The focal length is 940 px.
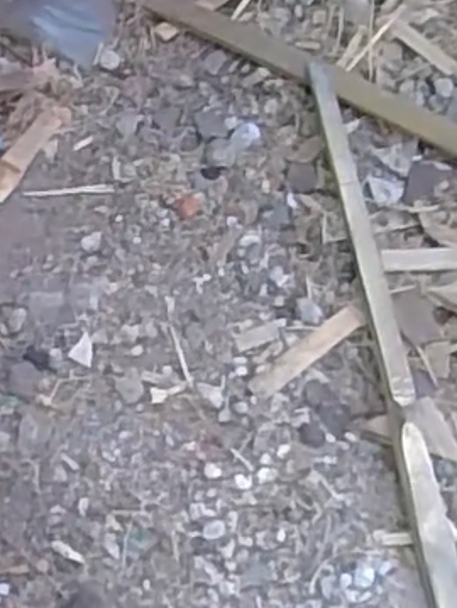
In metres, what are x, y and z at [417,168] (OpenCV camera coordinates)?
(0.116, -0.083, 0.578)

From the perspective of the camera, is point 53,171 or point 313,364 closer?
point 313,364

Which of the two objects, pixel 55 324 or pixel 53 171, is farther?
pixel 53 171

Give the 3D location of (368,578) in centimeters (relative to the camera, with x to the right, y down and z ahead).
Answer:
(6.4, 12.3, 47.1)

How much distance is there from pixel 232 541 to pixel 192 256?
16.1 cm

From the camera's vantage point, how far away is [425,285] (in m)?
0.542

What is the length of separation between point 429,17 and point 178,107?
18.3 centimetres

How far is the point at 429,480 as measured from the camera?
0.476 metres

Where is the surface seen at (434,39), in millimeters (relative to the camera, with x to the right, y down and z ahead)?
(138, -176, 618)

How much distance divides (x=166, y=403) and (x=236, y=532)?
74 mm

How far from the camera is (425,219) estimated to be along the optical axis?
56.2cm

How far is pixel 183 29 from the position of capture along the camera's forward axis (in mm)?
641

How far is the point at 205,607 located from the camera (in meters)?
0.468

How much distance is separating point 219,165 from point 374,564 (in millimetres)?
245

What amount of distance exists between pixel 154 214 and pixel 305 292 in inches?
4.03

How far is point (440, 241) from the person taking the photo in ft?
1.811

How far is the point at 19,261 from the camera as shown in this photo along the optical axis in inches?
21.90

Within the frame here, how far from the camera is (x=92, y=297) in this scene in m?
0.535

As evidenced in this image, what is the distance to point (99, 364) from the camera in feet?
1.713

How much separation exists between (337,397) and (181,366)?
3.32 inches

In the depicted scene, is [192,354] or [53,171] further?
[53,171]
